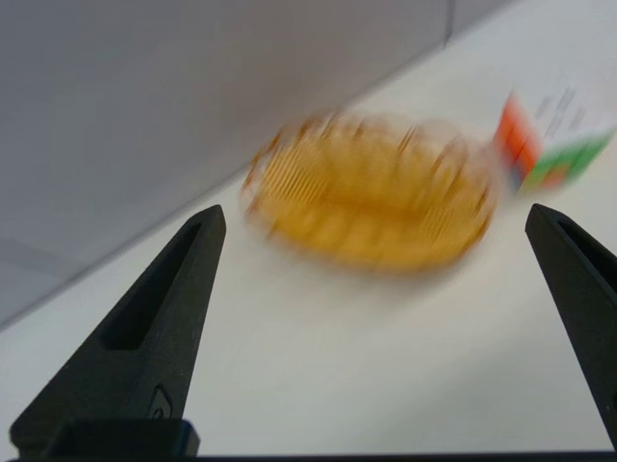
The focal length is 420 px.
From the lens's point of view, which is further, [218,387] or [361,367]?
[218,387]

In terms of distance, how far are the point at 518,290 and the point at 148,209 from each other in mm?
314

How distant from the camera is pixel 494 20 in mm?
392

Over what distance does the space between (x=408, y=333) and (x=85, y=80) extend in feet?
0.90

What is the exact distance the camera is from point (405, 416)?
0.29 m

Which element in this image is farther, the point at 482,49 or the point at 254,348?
the point at 482,49

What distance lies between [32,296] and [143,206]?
13.2 centimetres

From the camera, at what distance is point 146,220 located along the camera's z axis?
385 millimetres

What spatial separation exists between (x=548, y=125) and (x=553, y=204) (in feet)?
0.23

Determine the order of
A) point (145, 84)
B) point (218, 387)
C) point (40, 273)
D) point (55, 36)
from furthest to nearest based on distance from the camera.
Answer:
point (40, 273), point (218, 387), point (145, 84), point (55, 36)

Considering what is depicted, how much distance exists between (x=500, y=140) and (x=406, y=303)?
0.16m

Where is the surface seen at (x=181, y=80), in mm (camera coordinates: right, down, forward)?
(-85, -102, 292)

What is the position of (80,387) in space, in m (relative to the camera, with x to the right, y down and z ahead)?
(-0.037, 0.025, 0.070)

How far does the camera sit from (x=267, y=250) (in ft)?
1.20

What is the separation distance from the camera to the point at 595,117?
279 mm

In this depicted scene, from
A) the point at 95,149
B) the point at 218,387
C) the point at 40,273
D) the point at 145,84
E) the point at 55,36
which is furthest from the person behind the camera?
the point at 40,273

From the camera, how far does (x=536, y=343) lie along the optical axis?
0.29 m

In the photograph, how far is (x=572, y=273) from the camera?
9.4 centimetres

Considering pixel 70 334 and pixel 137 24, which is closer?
pixel 137 24

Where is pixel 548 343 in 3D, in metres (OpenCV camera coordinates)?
(0.175, 0.082, 0.284)

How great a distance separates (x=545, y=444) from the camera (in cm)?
26.3

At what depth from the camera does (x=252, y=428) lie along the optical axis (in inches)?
12.52

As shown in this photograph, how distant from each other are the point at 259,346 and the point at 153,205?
153 millimetres
